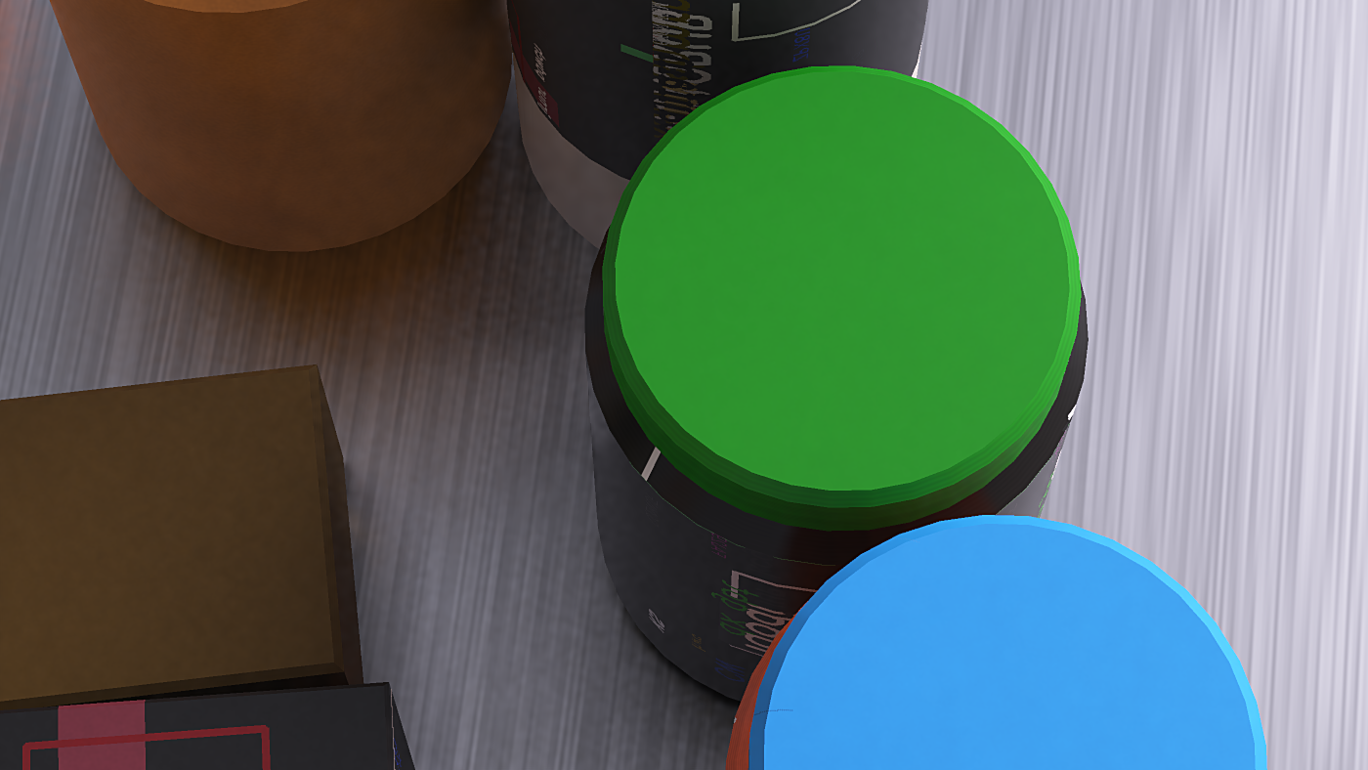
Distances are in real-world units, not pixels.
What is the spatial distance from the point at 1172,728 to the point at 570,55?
0.165 metres

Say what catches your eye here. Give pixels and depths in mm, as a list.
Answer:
- jar [819, 349]: 499 mm

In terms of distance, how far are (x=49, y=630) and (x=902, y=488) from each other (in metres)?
0.152

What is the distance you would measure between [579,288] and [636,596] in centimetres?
7.4

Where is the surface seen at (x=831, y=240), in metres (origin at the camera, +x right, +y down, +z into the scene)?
(0.023, -0.022, 0.505)

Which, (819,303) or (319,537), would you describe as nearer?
(819,303)

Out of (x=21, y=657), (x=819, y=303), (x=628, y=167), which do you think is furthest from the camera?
(x=628, y=167)

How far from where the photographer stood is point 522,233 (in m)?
0.630

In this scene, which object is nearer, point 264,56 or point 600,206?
point 264,56

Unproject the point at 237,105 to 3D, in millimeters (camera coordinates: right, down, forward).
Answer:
(-77, -48, 569)

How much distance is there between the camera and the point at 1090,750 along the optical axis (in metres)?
0.463

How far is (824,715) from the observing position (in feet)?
1.526

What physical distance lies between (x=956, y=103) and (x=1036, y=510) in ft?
0.238

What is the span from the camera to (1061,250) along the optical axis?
0.505 meters

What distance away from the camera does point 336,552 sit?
563 mm

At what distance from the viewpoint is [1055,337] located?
1.640 feet

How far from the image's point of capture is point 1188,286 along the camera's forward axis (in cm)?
62.6

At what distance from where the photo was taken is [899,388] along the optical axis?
0.497 meters
